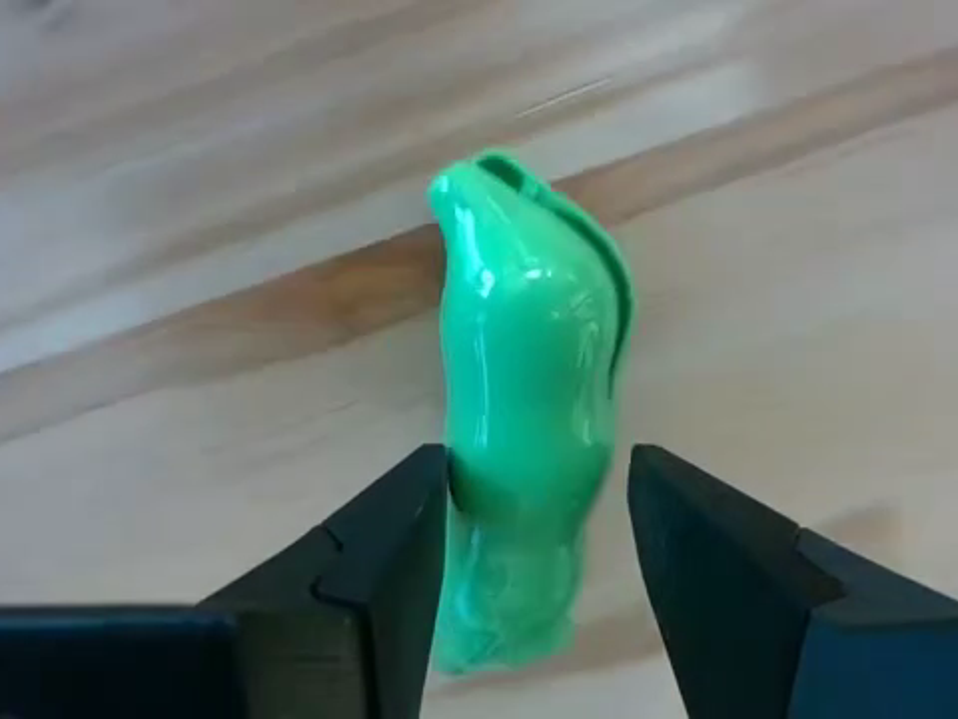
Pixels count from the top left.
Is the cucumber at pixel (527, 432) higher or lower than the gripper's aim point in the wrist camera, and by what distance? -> 1.3 cm up.
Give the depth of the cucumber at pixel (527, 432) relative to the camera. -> Roughly 9.7 cm.
